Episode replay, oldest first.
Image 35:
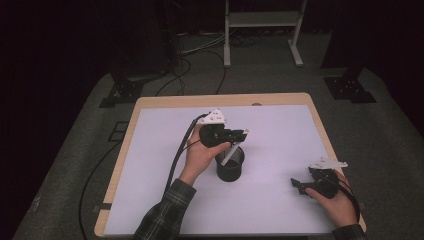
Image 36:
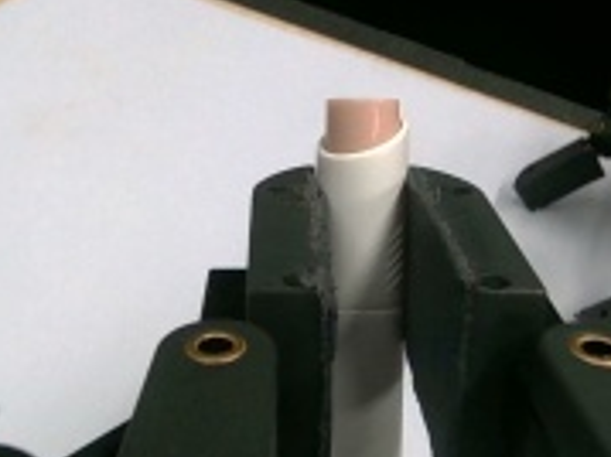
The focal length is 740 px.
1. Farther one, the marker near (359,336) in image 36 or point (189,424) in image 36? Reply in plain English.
the marker near (359,336) in image 36
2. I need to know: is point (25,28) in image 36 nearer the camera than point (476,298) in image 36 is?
no
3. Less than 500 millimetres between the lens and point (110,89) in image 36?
yes
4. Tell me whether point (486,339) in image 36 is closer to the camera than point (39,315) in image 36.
yes
